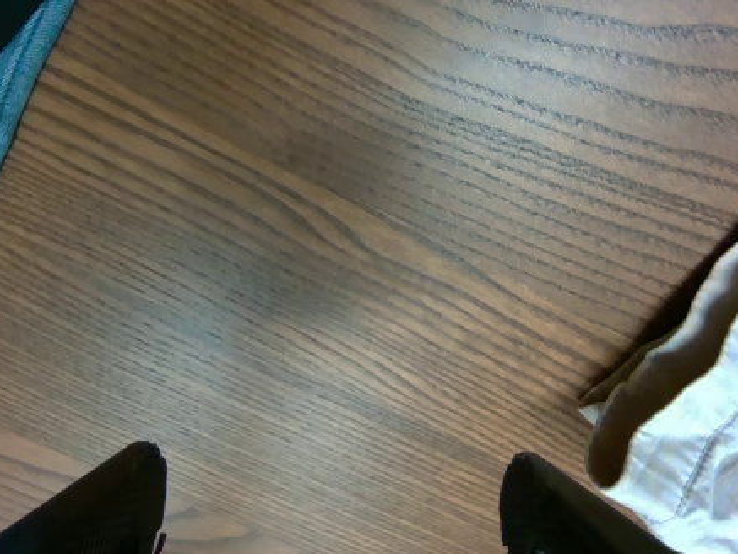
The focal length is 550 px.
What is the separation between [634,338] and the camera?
0.720ft

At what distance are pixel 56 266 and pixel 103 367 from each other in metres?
0.05

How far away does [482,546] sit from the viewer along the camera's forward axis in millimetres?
261

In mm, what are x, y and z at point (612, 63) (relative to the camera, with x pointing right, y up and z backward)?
(78, 69, -180)

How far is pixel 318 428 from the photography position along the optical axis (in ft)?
0.76

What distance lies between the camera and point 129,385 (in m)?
0.22

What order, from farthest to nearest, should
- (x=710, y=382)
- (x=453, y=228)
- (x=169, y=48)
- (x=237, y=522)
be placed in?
(x=237, y=522), (x=710, y=382), (x=453, y=228), (x=169, y=48)

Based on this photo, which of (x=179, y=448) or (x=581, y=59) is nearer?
(x=581, y=59)

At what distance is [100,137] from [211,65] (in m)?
0.05

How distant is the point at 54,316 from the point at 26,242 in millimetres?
31

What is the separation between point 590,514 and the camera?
0.230 feet

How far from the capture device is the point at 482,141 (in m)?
0.19

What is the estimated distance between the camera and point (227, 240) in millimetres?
200

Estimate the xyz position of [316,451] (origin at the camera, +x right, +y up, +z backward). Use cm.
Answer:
(-2.3, -7.6, -23.8)

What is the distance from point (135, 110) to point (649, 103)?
0.562 ft

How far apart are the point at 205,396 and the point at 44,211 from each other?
0.310 feet

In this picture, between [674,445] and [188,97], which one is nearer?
[188,97]

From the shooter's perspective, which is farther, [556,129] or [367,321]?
[367,321]

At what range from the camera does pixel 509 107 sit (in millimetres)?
185

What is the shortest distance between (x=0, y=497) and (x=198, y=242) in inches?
6.50

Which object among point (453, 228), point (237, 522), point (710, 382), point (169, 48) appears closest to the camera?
point (169, 48)

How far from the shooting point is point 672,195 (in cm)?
19.8

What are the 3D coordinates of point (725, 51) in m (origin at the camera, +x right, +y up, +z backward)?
(0.113, 0.072, -0.180)
